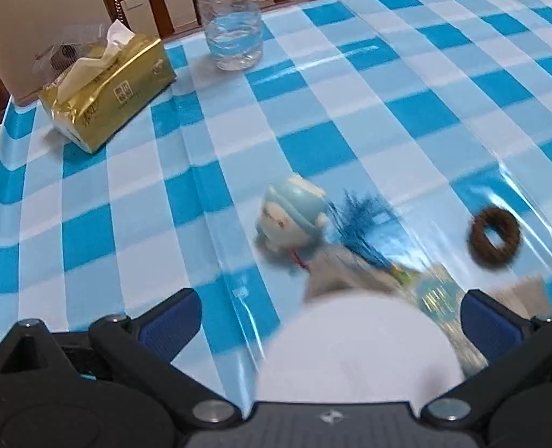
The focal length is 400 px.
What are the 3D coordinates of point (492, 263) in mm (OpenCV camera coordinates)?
(157, 31, 264)

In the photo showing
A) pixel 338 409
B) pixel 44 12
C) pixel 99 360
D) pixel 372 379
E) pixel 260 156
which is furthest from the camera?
pixel 44 12

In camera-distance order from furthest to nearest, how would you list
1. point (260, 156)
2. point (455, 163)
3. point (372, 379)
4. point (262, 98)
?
1. point (262, 98)
2. point (260, 156)
3. point (455, 163)
4. point (372, 379)

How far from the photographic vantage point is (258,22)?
1.305 feet

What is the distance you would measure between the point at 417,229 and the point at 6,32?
2117mm

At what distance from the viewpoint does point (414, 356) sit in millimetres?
176

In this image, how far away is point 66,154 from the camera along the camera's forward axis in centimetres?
39.8

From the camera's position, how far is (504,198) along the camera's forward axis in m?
0.29

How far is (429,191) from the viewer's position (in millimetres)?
308

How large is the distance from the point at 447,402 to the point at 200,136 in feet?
1.16

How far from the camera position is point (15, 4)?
4.627ft

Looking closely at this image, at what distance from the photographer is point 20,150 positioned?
1.378ft

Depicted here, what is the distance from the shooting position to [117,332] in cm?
9.1

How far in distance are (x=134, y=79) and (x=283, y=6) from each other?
9.96 inches

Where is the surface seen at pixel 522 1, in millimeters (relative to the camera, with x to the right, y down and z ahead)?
(380, -352, 472)

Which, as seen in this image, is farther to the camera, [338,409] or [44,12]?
[44,12]

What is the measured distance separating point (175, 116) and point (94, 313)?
0.705 ft

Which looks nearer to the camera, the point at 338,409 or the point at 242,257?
the point at 338,409

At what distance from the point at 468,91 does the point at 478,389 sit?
38.3 cm

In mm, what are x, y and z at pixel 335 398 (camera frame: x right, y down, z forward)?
(25, 81, 171)

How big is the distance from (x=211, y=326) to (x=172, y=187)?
0.14 meters

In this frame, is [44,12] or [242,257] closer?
[242,257]

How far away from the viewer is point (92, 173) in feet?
1.23
